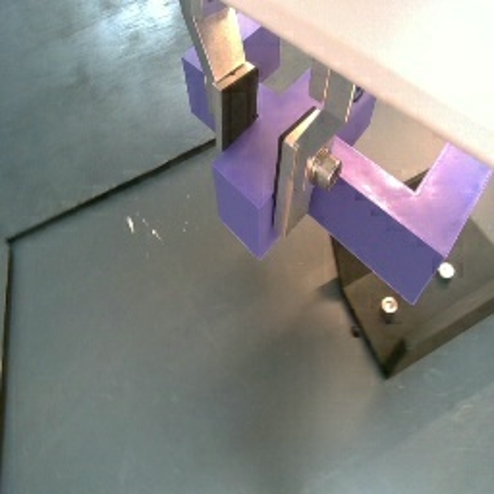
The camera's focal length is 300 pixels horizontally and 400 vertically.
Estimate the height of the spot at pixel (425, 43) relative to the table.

Its height is 191 mm.

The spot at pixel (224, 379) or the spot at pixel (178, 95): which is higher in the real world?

It's the spot at pixel (178, 95).

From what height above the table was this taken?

It's 226 mm up.

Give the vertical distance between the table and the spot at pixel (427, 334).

Its height is 49 mm.

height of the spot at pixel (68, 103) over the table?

It's 60 mm up.

